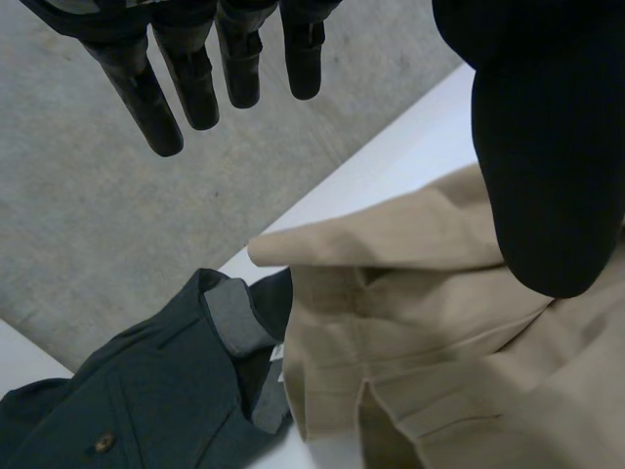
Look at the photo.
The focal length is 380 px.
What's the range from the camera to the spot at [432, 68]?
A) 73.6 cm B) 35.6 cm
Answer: A
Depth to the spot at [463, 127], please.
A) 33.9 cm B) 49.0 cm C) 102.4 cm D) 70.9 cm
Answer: B
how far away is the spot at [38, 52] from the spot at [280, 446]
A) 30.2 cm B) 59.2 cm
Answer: B
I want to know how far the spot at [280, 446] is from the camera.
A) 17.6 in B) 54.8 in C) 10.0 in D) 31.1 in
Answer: C
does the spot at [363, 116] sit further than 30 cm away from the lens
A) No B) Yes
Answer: B
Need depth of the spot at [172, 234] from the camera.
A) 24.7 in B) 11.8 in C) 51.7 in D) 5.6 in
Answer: A
